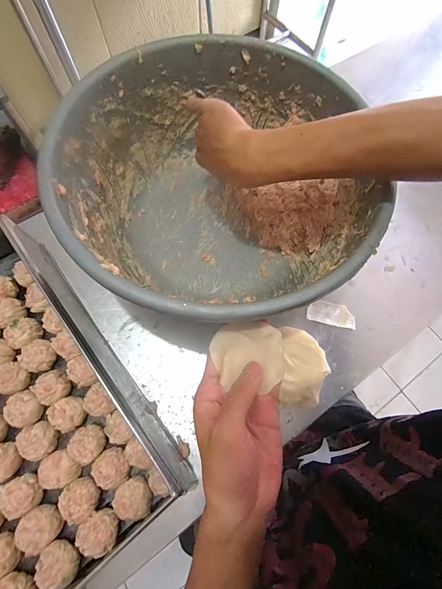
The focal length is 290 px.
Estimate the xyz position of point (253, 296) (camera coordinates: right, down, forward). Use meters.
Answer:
(0.048, 0.003, 0.423)

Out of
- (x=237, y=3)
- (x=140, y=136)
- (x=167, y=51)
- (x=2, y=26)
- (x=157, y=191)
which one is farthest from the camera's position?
(x=237, y=3)

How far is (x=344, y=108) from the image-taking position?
35.5cm

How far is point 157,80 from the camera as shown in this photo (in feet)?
1.268

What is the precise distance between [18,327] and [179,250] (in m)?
0.239

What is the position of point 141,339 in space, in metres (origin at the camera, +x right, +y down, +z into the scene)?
(-0.114, 0.064, 0.409)

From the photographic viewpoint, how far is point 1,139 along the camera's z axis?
1.111 metres

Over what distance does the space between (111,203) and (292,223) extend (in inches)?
10.43

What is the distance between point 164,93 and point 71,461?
48.7 centimetres

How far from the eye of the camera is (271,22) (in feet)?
4.852

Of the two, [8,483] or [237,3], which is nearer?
[8,483]

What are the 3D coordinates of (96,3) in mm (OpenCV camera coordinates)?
(-485, -1131, 1120)

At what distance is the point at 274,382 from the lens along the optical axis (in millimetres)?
256

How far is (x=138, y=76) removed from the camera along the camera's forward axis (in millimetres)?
371

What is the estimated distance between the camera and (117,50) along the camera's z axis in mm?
1269

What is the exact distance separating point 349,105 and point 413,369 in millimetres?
352

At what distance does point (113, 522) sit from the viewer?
312 millimetres

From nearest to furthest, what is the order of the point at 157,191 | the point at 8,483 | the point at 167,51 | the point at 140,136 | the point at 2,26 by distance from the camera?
the point at 8,483 < the point at 167,51 < the point at 140,136 < the point at 157,191 < the point at 2,26

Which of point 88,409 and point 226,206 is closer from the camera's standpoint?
point 88,409

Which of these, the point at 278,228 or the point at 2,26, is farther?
the point at 2,26

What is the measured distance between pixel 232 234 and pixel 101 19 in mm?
1335

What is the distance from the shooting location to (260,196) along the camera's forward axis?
0.429 meters

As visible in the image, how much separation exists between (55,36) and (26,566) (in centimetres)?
113.2
